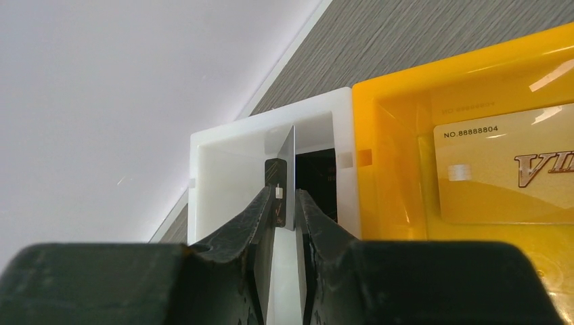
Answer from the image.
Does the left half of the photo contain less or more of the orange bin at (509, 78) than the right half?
less
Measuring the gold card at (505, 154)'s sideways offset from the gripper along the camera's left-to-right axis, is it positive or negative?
positive
